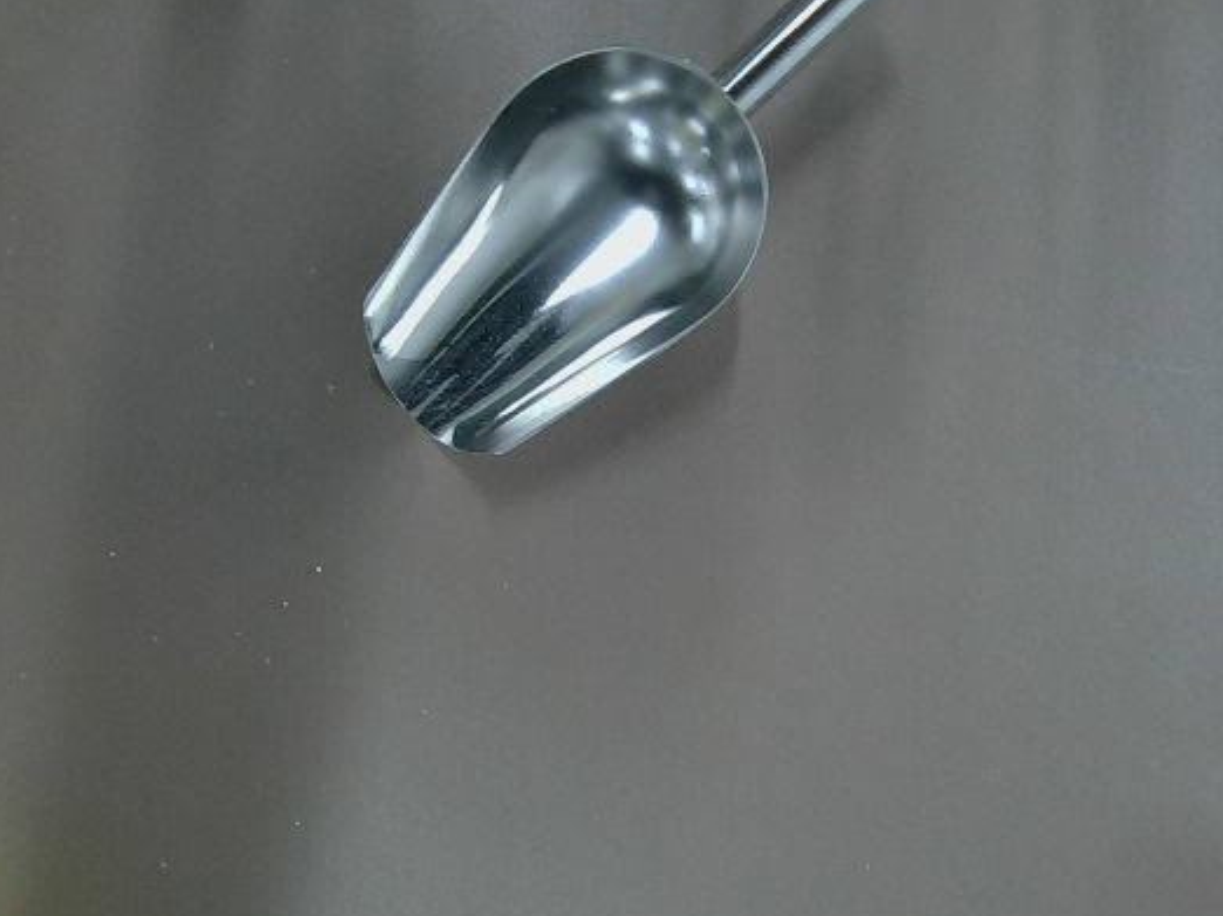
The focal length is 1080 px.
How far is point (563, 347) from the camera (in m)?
0.362
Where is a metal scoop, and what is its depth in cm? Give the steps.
Location: (596, 226)
Edge pixels: (540, 77), (755, 247)
Span in pixels = sqrt((755 - 540)**2 + (247 - 77)**2) = 274 px
Actual span ~ 8.9 cm
Depth = focal length * actual span / span in pixels = 1080 * 8.9 / 274 = 35.1 cm
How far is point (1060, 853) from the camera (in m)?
0.382
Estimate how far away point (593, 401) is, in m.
0.384
